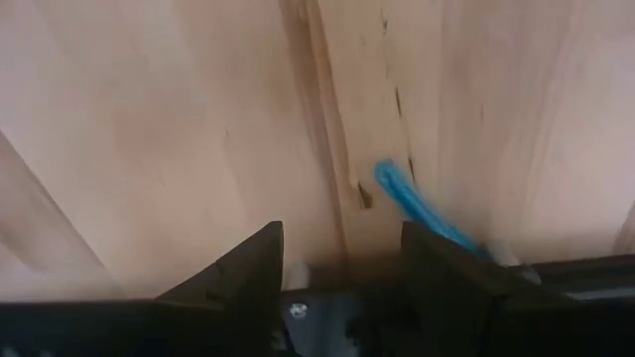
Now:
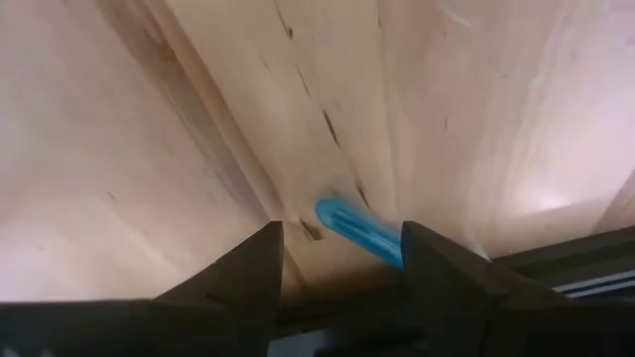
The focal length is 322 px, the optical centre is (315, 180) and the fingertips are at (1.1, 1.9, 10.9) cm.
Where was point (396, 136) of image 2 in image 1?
[444, 116]
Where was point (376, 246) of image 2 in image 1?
[420, 217]
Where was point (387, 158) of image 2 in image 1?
[435, 134]
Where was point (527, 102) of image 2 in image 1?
[545, 104]
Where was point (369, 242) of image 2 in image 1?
[412, 210]
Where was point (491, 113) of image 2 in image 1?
[517, 108]
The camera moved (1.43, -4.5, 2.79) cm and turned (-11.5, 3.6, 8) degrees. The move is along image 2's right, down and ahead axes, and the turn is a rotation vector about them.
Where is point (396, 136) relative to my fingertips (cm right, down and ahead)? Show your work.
Match in image 1: (444, 116)
Lens distortion: small
Corrected for the turn = (444, 116) rotated by (11.5, -3.6, -8) degrees = (414, 30)
Disparity in y = 30 − 136 = -106 px
Pixels from centre = 30 − 180 = -150 px
Depth = (focal length × move down − pixels from centre × move ahead) ÷ disparity = (322 × (-4.5) − (-150) × 2.79) ÷ (-106) = (-1449 − (-418.5)) ÷ (-106) = -1030.5 ÷ (-106) = 9.7 cm
Right of the camera = (x − centre x) × depth ÷ focal length = (396 − 315) × 9.7 ÷ 322 = 2.4 cm
Down from the camera = (y − centre y) × depth ÷ focal length = (136 − 180) × 9.7 ÷ 322 = -1.3 cm
Offset = (right, down, depth) − fingertips = (2.4, -1.3, 9.7) − (1.1, 1.9, 10.9) = (1.3, -3.2, -1.2) cm
Between the fingers? no
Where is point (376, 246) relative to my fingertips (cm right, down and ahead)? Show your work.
Match in image 1: (420, 217)
Lens distortion: small
Corrected for the turn = (420, 217) rotated by (11.5, -3.6, -8) degrees = (398, 139)
Disparity in y = 139 − 246 = -107 px
Pixels from centre = 139 − 180 = -41 px
Depth = (focal length × move down − pixels from centre × move ahead) ÷ disparity = (322 × (-4.5) − (-41) × 2.79) ÷ (-107) = (-1449 − (-114.39)) ÷ (-107) = -1334.61 ÷ (-107) = 12.5 cm
Right of the camera = (x − centre x) × depth ÷ focal length = (376 − 315) × 12.5 ÷ 322 = 2.4 cm
Down from the camera = (y − centre y) × depth ÷ focal length = (246 − 180) × 12.5 ÷ 322 = 2.6 cm
Offset = (right, down, depth) − fingertips = (2.4, 2.6, 12.5) − (1.1, 1.9, 10.9) = (1.3, 0.7, 1.6) cm
Between the fingers? maybe
